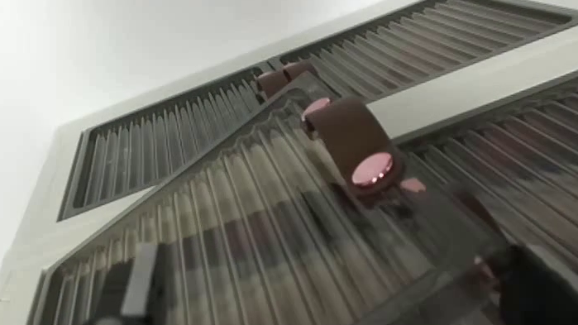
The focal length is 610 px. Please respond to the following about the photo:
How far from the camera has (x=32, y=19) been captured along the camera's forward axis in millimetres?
596

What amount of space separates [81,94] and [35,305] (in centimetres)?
35.7

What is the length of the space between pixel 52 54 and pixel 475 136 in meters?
0.437

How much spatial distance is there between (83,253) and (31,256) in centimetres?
4.2

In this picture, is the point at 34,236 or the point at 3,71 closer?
the point at 34,236

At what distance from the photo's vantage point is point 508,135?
0.366m

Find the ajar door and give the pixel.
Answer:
[222,255]

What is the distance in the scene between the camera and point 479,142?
1.206ft

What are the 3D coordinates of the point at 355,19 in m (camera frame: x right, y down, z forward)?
(0.065, -0.145, 0.641)

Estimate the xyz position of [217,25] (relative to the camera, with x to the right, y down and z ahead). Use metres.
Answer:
(-0.076, -0.143, 0.640)

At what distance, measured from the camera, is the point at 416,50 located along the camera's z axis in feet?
1.715

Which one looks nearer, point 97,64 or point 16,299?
point 16,299

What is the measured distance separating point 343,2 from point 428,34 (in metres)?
0.145

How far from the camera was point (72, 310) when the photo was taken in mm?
326

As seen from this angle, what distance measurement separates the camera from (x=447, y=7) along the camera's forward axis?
0.590 meters

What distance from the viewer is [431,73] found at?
463 millimetres

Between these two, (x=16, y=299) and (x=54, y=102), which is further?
(x=54, y=102)

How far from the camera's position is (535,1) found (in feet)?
1.678
